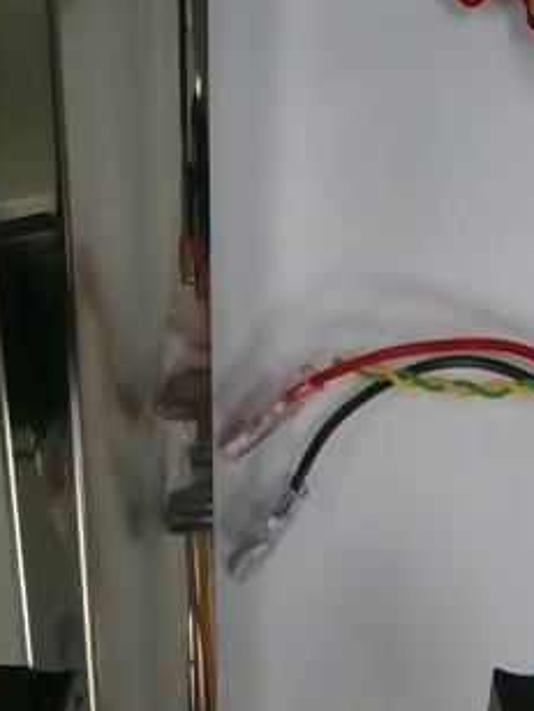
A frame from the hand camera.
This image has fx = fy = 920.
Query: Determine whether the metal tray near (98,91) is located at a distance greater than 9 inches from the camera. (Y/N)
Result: N
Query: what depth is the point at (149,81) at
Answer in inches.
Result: about 4.7 inches
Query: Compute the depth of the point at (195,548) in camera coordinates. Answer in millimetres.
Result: about 162 millimetres
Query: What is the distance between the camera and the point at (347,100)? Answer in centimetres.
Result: about 12.9 centimetres
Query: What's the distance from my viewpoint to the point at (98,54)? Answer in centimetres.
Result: about 10.7 centimetres
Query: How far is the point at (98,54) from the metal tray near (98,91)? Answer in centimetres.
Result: about 0.4 centimetres
